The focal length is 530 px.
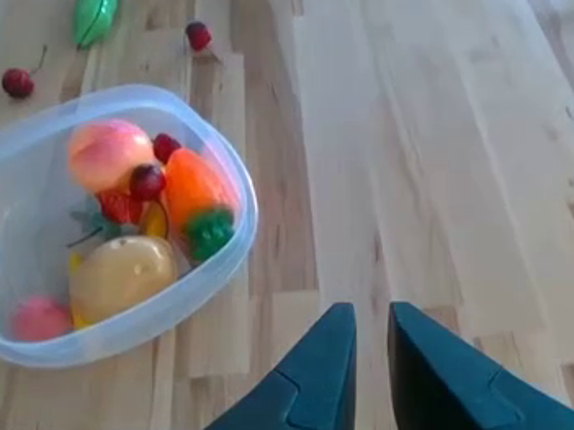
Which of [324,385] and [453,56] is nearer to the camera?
[324,385]

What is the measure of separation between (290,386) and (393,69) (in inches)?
16.35

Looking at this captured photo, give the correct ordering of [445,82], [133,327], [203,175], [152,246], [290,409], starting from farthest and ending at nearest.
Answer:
[445,82] → [203,175] → [152,246] → [133,327] → [290,409]

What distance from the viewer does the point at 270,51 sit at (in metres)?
0.467

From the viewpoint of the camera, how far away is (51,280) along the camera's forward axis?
1.107ft

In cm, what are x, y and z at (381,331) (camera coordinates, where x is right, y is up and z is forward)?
(5.7, -6.9, 31.0)

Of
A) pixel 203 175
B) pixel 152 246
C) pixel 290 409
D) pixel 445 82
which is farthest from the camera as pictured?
pixel 445 82

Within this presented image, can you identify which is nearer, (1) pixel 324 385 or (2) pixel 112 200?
(1) pixel 324 385

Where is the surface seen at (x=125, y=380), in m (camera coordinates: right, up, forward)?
(-0.091, -0.094, 0.302)

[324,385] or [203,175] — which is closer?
[324,385]

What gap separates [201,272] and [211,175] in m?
0.077

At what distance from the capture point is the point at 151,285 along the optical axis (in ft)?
0.966

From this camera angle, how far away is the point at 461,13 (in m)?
0.490

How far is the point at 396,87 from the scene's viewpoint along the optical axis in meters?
0.435

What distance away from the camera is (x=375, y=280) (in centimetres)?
33.1

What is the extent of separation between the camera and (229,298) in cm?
32.9

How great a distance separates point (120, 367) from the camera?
1.006 ft

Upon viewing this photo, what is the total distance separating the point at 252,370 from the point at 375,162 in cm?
17.5

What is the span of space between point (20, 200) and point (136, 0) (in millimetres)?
250

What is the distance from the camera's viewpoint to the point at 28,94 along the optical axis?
444 millimetres

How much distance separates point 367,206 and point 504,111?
0.149 m

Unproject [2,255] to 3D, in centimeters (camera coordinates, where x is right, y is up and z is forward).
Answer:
(-18.1, -2.7, 34.8)

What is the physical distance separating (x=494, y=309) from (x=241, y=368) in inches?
6.17
